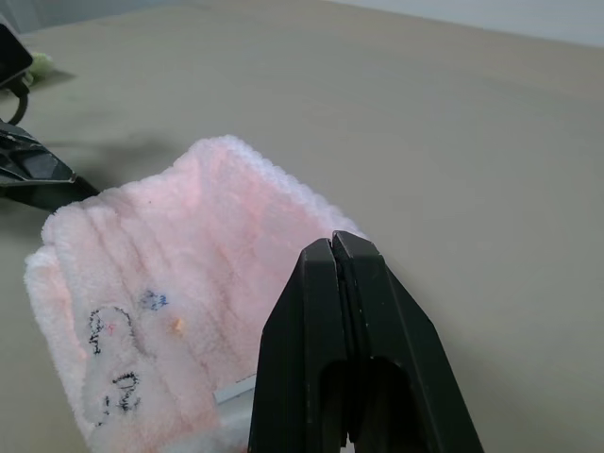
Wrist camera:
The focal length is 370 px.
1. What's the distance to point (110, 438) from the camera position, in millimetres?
approx. 111 mm
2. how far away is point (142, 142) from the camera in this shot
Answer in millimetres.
approx. 309 mm
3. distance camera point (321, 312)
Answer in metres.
approx. 0.064 m
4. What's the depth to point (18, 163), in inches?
approx. 7.6 in
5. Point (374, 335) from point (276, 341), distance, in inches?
approx. 0.6 in
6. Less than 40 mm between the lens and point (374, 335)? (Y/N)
N
